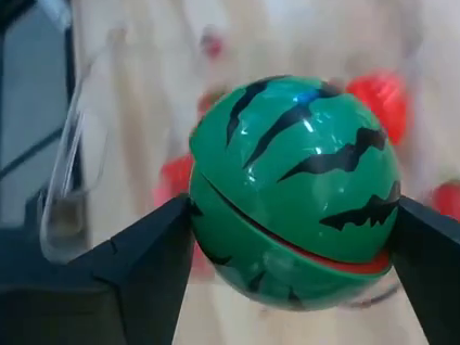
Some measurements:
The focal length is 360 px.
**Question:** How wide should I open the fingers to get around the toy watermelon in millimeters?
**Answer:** Around 54 millimetres.

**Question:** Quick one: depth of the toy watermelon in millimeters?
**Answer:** Around 79 millimetres.

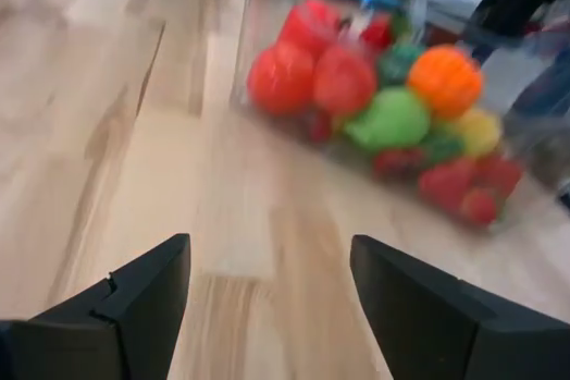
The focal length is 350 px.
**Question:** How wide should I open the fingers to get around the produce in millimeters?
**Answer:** Around 53 millimetres.

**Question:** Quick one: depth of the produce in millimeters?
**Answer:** Around 250 millimetres.

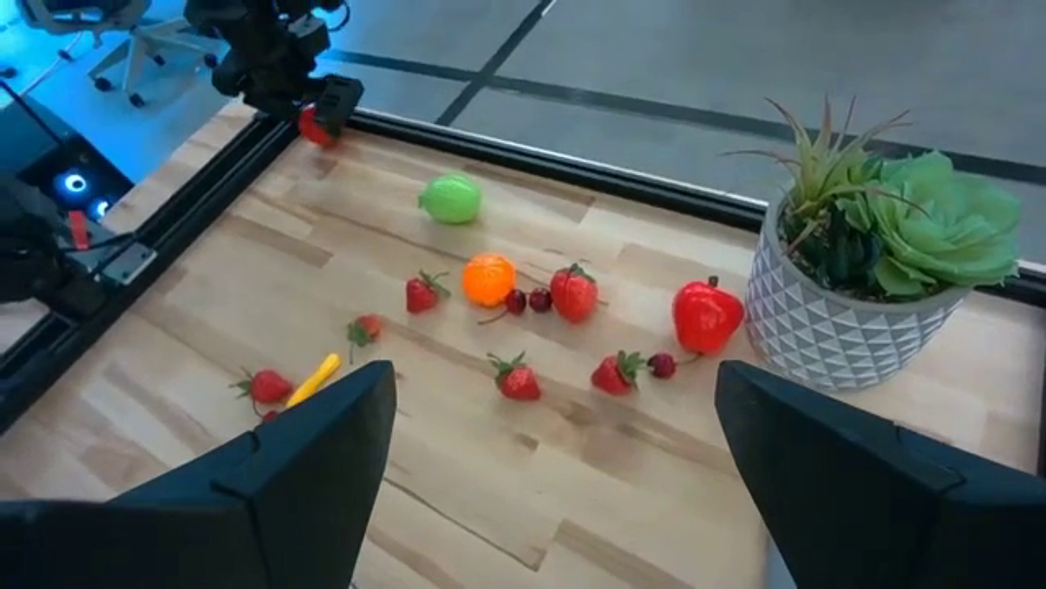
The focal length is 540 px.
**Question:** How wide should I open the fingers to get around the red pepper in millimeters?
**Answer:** Around 57 millimetres.

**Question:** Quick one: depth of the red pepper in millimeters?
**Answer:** Around 431 millimetres.

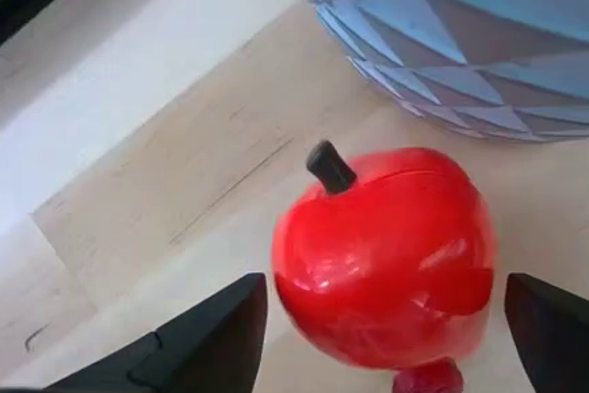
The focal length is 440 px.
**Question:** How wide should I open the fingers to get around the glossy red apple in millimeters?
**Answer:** Around 50 millimetres.

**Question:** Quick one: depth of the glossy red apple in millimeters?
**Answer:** Around 86 millimetres.

